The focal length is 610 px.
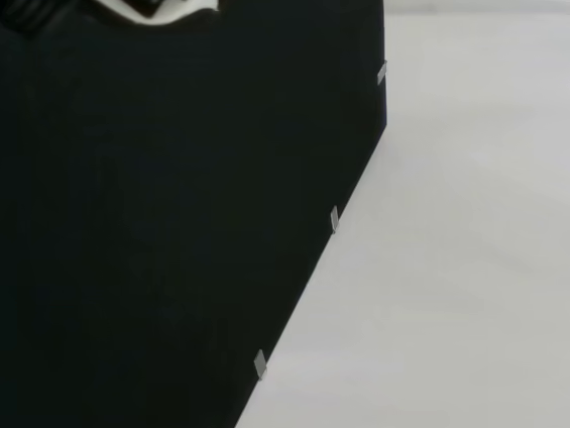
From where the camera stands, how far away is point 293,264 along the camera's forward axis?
83.0 cm

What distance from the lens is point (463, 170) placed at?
1.033 m

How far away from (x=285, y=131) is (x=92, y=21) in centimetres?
34.2

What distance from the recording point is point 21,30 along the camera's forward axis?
0.352m

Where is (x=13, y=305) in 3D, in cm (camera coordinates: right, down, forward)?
(-17.0, 5.7, 38.8)

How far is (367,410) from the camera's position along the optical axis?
0.761m

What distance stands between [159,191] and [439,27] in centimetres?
99.3

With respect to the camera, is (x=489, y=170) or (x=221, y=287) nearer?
(x=221, y=287)

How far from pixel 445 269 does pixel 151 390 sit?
49.4 centimetres

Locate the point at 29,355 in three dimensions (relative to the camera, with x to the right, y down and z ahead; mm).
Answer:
(-169, 94, 410)

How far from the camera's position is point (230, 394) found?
725 millimetres

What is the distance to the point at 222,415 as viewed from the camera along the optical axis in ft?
2.346

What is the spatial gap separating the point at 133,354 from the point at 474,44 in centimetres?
101.8

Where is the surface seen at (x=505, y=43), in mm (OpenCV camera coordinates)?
(447, -345, 1259)

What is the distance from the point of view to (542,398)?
75.7 cm

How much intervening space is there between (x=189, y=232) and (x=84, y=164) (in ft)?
0.532

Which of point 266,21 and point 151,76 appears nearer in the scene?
point 151,76

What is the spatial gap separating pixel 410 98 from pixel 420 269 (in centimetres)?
40.8

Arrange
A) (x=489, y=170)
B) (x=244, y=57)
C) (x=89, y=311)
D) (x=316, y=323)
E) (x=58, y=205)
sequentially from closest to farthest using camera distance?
1. (x=58, y=205)
2. (x=89, y=311)
3. (x=244, y=57)
4. (x=316, y=323)
5. (x=489, y=170)

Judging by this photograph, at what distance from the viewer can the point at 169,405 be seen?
0.598m

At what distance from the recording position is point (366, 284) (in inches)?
35.05

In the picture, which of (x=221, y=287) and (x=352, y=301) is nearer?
(x=221, y=287)

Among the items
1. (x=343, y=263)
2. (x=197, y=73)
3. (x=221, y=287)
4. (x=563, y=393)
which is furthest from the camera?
(x=343, y=263)
